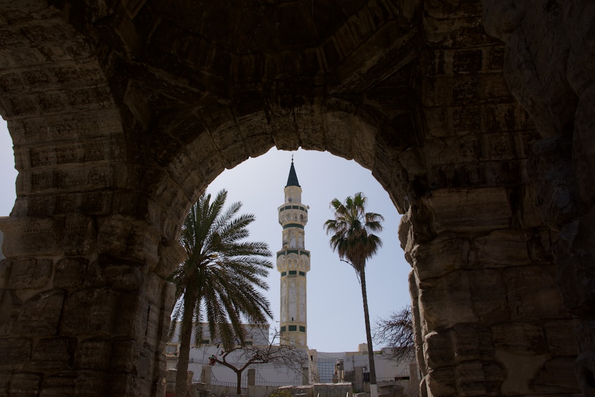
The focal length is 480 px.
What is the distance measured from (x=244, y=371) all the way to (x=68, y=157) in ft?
101

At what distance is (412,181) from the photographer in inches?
175

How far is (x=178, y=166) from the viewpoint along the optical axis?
16.6ft

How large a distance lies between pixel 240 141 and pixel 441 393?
3.20 m

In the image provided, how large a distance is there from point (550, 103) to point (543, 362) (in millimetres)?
2602

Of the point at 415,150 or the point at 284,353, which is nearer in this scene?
the point at 415,150

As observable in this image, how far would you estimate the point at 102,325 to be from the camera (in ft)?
13.5

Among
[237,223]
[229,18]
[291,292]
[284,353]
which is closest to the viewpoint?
[229,18]

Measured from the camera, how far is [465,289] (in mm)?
3863

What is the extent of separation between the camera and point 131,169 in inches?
188

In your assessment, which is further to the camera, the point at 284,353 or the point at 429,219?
the point at 284,353

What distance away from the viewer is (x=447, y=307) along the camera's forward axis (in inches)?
152

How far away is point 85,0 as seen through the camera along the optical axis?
414 cm

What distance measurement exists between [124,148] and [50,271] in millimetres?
1333

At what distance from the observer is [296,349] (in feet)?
110

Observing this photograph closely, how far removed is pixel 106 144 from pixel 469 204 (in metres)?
3.49

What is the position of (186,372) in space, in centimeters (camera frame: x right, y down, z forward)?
(-295, 464, 1285)

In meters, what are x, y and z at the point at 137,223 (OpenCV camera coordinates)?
(-1.51, 0.23, 4.56)

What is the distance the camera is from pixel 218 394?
79.8 ft

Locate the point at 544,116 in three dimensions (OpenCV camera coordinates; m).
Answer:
(0.91, -0.30, 1.78)

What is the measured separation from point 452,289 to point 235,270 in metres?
9.75

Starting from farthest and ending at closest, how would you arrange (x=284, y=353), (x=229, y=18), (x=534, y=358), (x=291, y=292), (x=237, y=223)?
(x=291, y=292) > (x=284, y=353) > (x=237, y=223) > (x=229, y=18) > (x=534, y=358)
